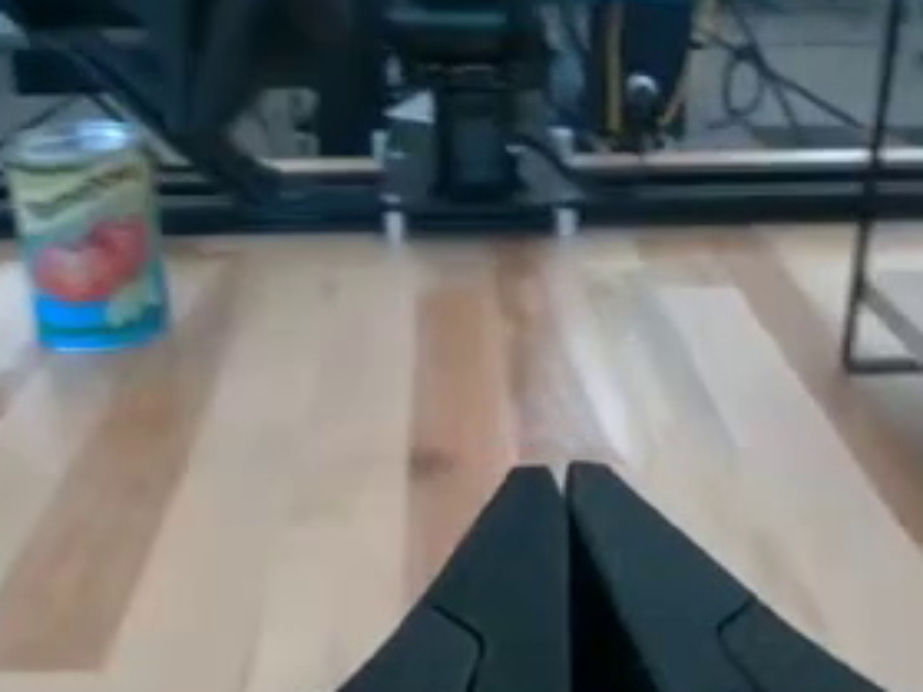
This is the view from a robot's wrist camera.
<question>To pick up the small can seen at x=77, y=163, how wide is it across?</question>
<answer>approximately 64 mm</answer>
<question>I'm curious how long the small can seen at x=77, y=163 is.</question>
<answer>approximately 108 mm</answer>
<question>Range to the small can seen at x=77, y=163?</question>
<answer>approximately 494 mm</answer>
